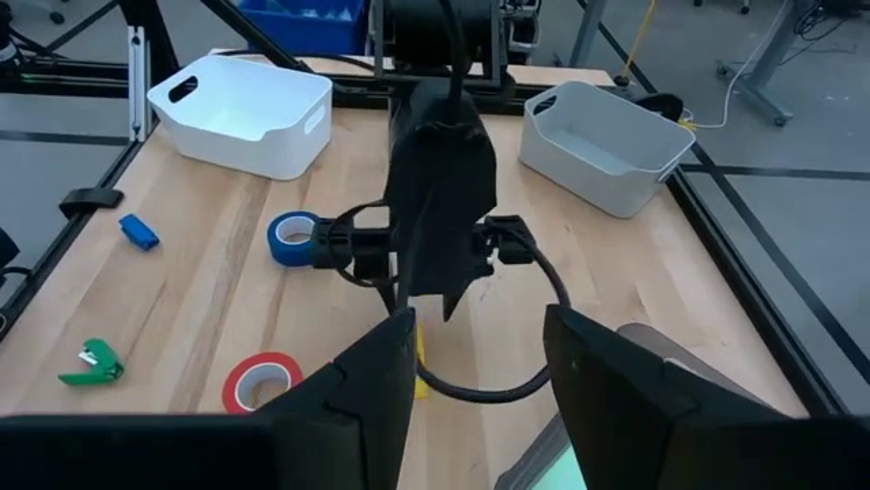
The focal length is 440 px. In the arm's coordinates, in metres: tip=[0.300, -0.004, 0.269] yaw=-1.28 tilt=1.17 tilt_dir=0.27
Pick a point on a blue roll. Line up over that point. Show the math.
Blue roll: at (291, 226)
Spot straight below the gripper: below the image
Error right in the image ≈ -0.157 m
Error up in the image ≈ 0.295 m
Image right, in the arm's axes = (cos(yaw), sin(yaw)) = (cos(-1.28), sin(-1.28)) = (0.287, -0.958)
Image up, in the arm's axes = (-sin(yaw), cos(yaw)) = (0.958, 0.287)
Move = error right × image right + error up × image up = -0.157 × (0.287, -0.958) + 0.295 × (0.958, 0.287) = (0.238, 0.235) m
Goal = tip + move = (0.300, -0.004) + (0.238, 0.235) = (0.538, 0.231) m
Distance to move = √(0.238² + 0.235²) = 0.334 m
Lined up already (within 0.02 m)? 0.334 ≥ 0.02, so no
